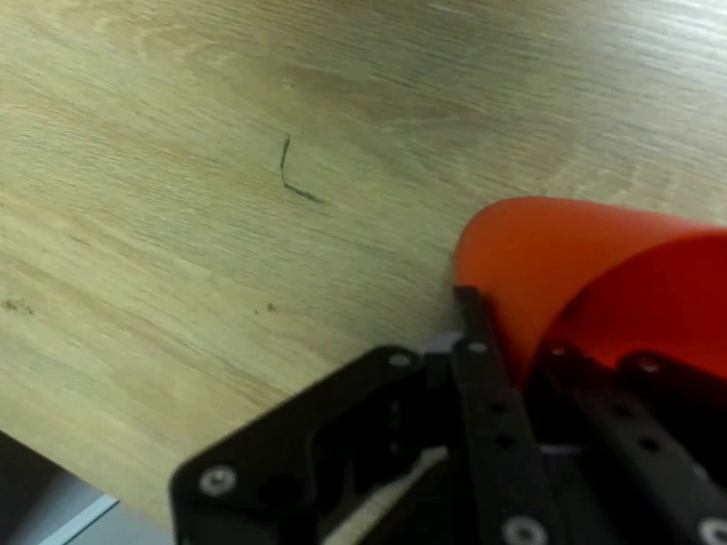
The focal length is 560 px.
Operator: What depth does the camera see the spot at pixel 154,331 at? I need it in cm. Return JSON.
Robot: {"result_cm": 35.5}
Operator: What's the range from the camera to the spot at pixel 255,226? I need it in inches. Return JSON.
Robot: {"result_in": 12.3}
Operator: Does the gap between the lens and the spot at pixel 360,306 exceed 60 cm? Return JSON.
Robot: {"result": false}
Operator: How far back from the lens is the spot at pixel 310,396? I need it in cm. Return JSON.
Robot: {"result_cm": 10.7}
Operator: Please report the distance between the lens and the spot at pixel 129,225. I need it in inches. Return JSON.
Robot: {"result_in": 13.6}
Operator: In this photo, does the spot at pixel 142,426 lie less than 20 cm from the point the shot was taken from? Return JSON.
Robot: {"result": false}
